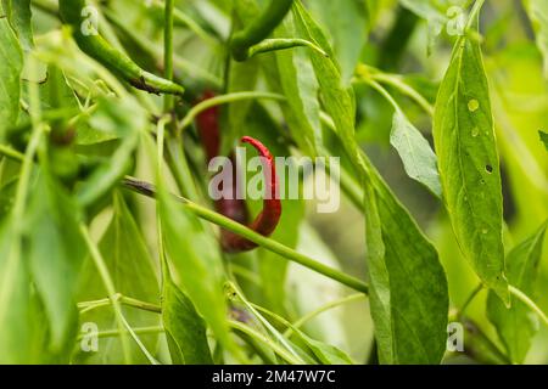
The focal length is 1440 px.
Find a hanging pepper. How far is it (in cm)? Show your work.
Location: (233, 199)
Opposite edges: (208, 92), (256, 246)
Apparent size = sqrt((256 - 208)**2 + (246 - 92)**2) = 161 px
True size ~ 6.8 cm
Distance from the camera = focal length * true size / apparent size = 1440 * 6.8 / 161 = 60.8 cm
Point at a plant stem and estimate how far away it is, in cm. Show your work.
Location: (252, 236)
Opposite edges: (126, 178), (367, 289)
Apparent size = sqrt((367 - 126)**2 + (289 - 178)**2) = 265 px
True size ~ 9.4 cm
Distance from the camera = focal length * true size / apparent size = 1440 * 9.4 / 265 = 51.1 cm
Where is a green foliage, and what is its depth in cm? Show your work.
Location: (470, 164)
Opposite edges: (458, 40), (507, 303)
Apparent size = sqrt((507 - 458)**2 + (303 - 40)**2) = 268 px
True size ~ 9.6 cm
Distance from the camera = focal length * true size / apparent size = 1440 * 9.6 / 268 = 51.6 cm
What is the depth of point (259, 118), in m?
0.662
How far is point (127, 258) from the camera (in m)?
0.588
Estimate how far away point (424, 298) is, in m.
0.542
